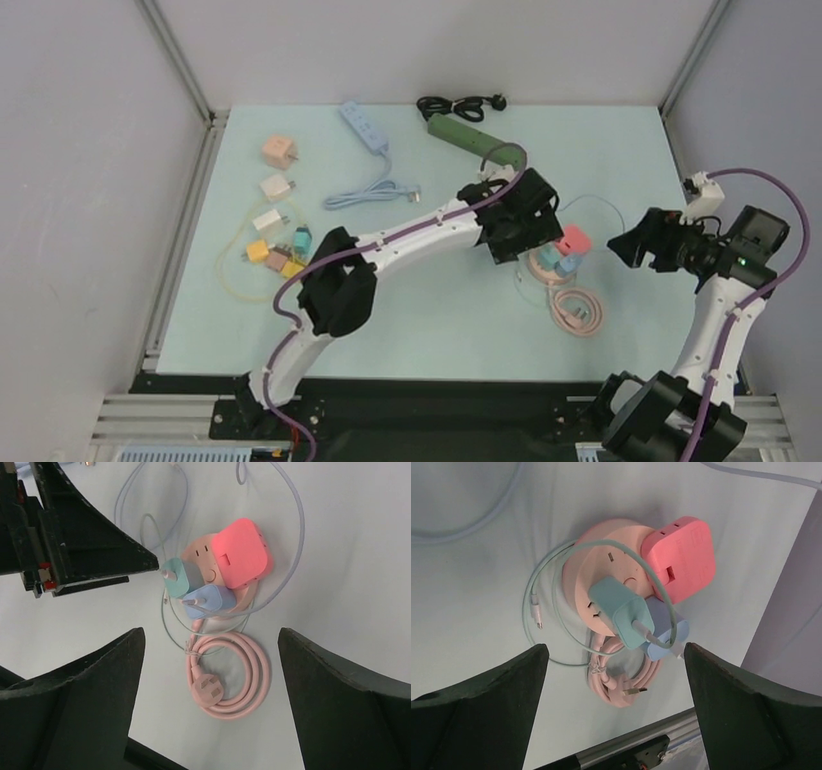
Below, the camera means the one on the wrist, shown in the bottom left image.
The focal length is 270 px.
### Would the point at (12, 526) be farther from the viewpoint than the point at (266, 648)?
no

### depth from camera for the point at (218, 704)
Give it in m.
Its depth is about 0.348 m.

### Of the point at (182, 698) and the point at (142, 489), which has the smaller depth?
Going with the point at (182, 698).

